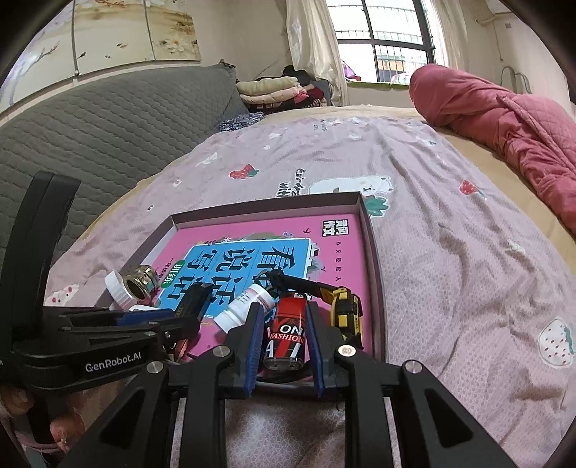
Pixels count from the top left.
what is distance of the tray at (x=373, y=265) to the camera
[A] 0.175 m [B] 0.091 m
A
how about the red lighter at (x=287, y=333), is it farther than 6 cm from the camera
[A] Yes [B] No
A
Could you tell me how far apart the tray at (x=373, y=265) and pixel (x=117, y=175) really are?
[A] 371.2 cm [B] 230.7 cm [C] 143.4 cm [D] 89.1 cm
D
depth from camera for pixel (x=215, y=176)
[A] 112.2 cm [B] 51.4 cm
B
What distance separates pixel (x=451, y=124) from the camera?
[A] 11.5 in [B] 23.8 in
B
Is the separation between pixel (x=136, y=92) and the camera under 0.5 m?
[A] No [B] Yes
A
